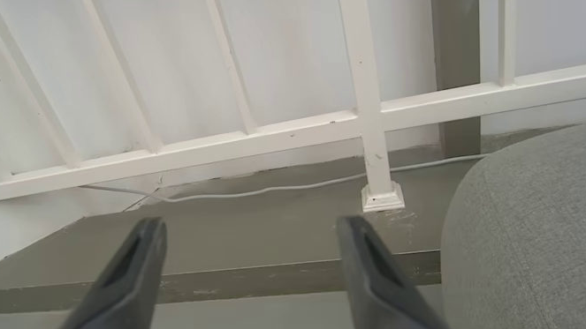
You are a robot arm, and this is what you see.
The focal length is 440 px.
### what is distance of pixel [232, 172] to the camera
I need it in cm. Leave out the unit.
103.5

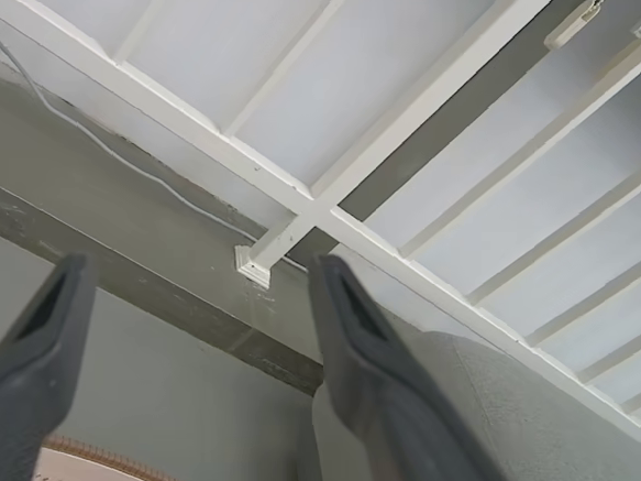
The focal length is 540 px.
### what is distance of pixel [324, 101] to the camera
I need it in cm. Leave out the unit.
105.0

